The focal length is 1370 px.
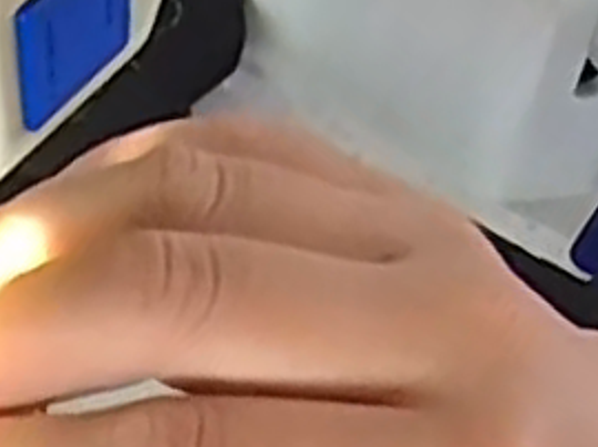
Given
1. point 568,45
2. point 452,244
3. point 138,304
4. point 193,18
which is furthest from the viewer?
point 193,18

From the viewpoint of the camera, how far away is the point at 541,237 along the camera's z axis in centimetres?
45.5

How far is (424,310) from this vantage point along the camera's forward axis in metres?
0.18

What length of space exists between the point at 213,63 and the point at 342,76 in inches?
1.67

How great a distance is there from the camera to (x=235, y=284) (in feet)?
0.55

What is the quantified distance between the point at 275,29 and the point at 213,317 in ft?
0.99

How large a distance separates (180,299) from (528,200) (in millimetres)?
315

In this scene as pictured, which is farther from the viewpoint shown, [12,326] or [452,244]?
[452,244]

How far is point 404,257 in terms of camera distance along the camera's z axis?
0.600 feet

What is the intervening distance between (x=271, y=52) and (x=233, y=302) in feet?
1.02

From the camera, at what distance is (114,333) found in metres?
0.16

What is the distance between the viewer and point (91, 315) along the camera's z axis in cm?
16.2

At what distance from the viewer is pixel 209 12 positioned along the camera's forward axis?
45.0 cm

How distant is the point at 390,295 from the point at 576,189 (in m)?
0.30

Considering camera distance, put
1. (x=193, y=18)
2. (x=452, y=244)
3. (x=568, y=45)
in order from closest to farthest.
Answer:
1. (x=452, y=244)
2. (x=568, y=45)
3. (x=193, y=18)

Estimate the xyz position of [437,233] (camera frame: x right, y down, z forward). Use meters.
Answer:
(0.019, 0.001, 0.189)

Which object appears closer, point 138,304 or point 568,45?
point 138,304

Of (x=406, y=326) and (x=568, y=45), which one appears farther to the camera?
(x=568, y=45)

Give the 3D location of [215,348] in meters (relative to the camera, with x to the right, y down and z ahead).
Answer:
(-0.010, 0.015, 0.164)

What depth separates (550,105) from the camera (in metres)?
0.42

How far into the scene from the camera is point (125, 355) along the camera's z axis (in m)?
0.16

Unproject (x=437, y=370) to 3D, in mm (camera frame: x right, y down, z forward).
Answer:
(17, 19, 172)
